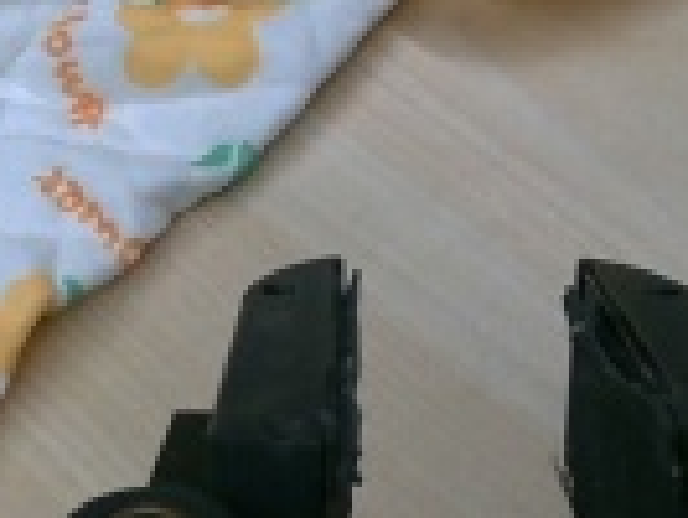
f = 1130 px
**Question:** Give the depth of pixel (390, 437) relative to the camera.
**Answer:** ~17.5 cm.

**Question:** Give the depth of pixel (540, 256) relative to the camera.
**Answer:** ~18.5 cm.

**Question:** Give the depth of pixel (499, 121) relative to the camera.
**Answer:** ~19.5 cm.

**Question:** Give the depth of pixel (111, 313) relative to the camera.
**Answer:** ~18.8 cm.

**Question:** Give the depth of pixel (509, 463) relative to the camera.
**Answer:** ~17.2 cm.

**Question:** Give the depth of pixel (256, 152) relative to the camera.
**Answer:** ~19.2 cm.

